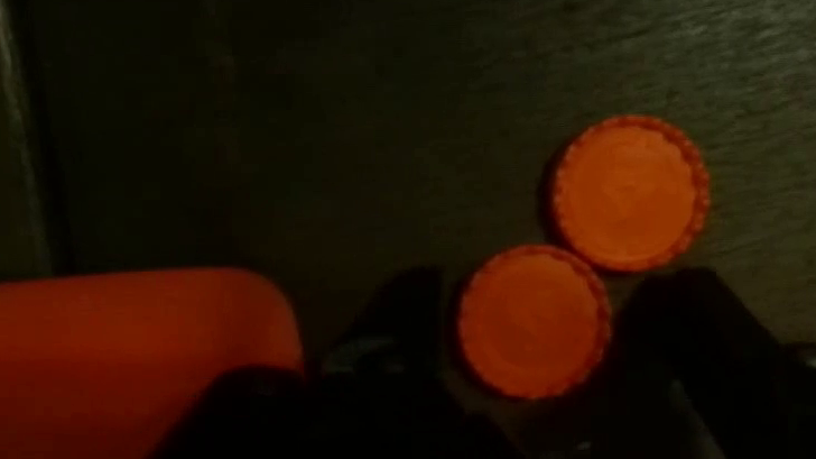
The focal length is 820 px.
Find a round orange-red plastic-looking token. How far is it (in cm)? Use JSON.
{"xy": [532, 322], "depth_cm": 16.5}
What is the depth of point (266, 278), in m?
0.169
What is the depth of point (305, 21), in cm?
16.5
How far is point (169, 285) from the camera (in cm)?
16.4
